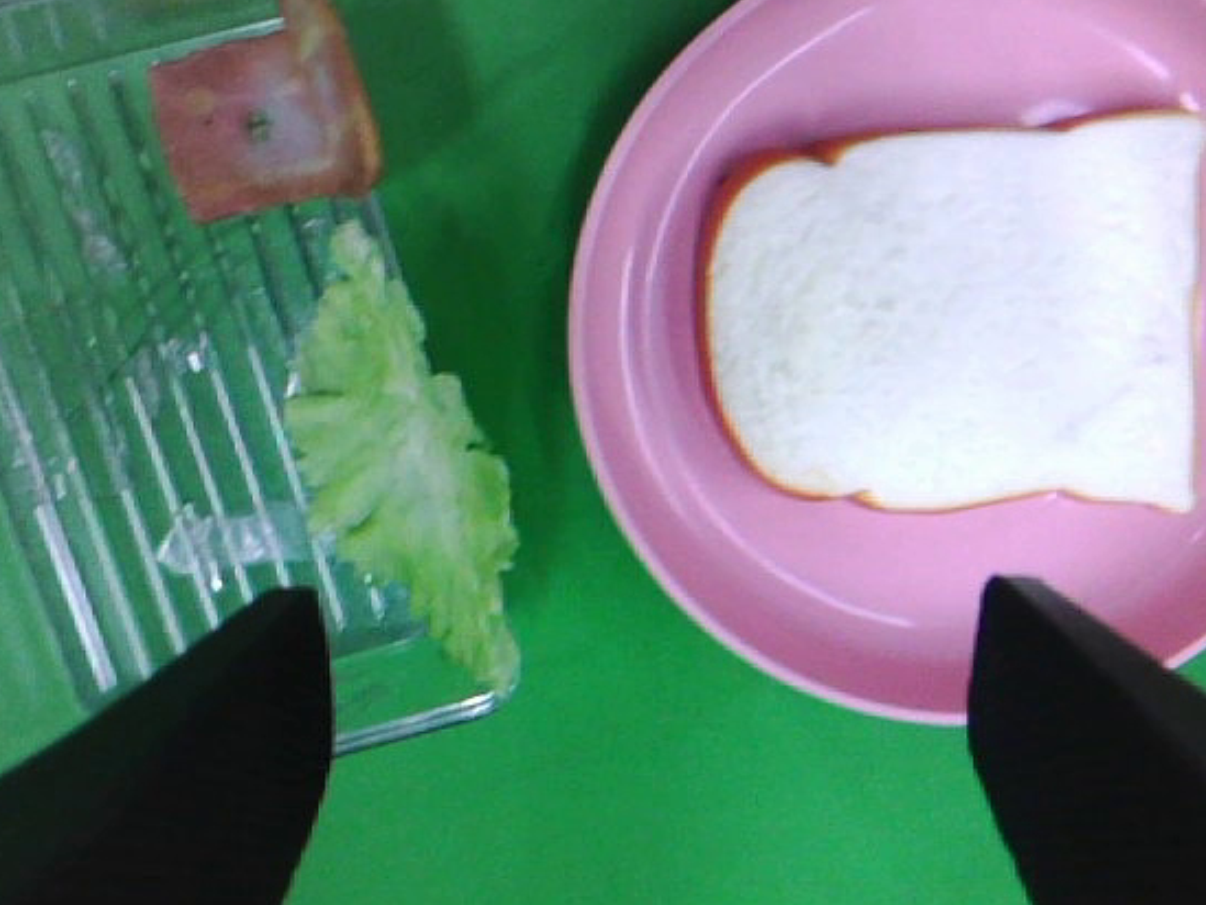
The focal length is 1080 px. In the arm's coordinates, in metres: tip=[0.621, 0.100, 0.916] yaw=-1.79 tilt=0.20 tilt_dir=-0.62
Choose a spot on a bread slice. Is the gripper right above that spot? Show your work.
Bread slice: at (961, 315)
Where the gripper would land: (588, 392)
Error right in the image ~ 0.095 m
Error up in the image ~ 0.020 m
Image right, in the arm's axes = (cos(yaw), sin(yaw)) = (cos(-1.79), sin(-1.79)) = (-0.217, -0.976)
Image up, in the arm's axes = (-sin(yaw), cos(yaw)) = (0.976, -0.217)
Move = error right * image right + error up * image up = 0.095 * (-0.217, -0.976) + 0.020 * (0.976, -0.217) = (-0.001, -0.097) m
Goal = tip + move = (0.621, 0.100) + (-0.001, -0.097) = (0.620, 0.003) m
Distance to move = sqrt((-0.001)**2 + (-0.097)**2) = 0.097 m
Lined up (within 0.02 m)? 0.097 >= 0.02, so no
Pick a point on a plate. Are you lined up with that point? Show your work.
Plate: at (633, 334)
Where the gripper would land: (588, 392)
Error right in the image ~ 0.013 m
Error up in the image ~ 0.012 m
Image right, in the arm's axes = (cos(yaw), sin(yaw)) = (cos(-1.79), sin(-1.79)) = (-0.217, -0.976)
Image up, in the arm's axes = (-sin(yaw), cos(yaw)) = (0.976, -0.217)
Move = error right * image right + error up * image up = 0.013 * (-0.217, -0.976) + 0.012 * (0.976, -0.217) = (0.009, -0.015) m
Goal = tip + move = (0.621, 0.100) + (0.009, -0.015) = (0.630, 0.085) m
Distance to move = sqrt(0.009**2 + (-0.015)**2) = 0.017 m
Lined up (within 0.02 m)? 0.017 < 0.02, so yes
